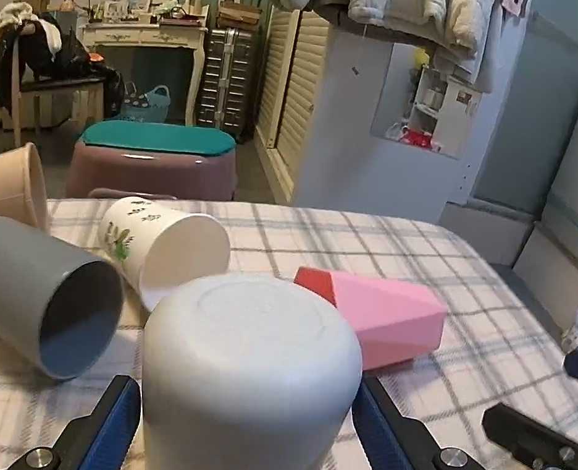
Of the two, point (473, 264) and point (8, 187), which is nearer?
point (8, 187)

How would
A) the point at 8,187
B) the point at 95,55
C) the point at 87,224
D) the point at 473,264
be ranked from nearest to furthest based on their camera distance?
the point at 8,187 < the point at 87,224 < the point at 473,264 < the point at 95,55

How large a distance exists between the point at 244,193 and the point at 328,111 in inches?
26.75

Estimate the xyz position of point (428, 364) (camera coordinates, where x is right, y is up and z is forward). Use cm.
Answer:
(10.5, -9.1, 25.6)

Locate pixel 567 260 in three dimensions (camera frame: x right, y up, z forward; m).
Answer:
(1.265, -0.062, 1.376)

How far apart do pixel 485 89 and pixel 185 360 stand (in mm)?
1389

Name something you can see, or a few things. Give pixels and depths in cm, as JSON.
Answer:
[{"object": "white leaf-print cup", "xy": [167, 245], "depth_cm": 21.8}, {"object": "dark grey cup", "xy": [36, 294], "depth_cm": 15.0}, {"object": "pale grey-white cup", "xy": [247, 405], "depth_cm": 8.3}]

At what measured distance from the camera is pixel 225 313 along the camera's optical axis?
106mm

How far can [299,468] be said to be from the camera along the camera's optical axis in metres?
0.096

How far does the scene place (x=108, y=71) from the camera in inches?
56.95

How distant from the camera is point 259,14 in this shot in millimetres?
1981

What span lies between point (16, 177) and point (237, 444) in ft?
0.860

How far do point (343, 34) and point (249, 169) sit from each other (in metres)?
1.065

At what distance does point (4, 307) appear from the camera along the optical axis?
152mm

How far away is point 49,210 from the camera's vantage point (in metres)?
0.327

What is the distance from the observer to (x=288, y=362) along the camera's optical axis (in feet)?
0.301

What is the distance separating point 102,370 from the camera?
191mm

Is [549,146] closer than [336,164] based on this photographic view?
No
